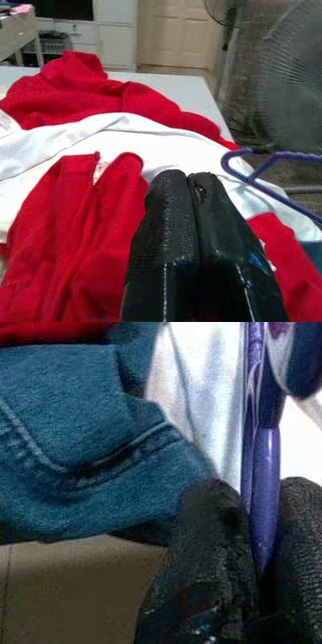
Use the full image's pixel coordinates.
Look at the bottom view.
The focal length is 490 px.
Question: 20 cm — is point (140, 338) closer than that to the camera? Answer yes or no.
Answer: no

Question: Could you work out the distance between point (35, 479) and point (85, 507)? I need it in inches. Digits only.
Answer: 0.8

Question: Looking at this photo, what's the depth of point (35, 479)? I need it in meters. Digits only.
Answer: 0.182

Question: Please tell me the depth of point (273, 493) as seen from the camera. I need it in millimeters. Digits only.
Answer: 78

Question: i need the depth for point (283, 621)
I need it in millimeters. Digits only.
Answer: 62

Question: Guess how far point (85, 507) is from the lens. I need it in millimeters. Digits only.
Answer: 187

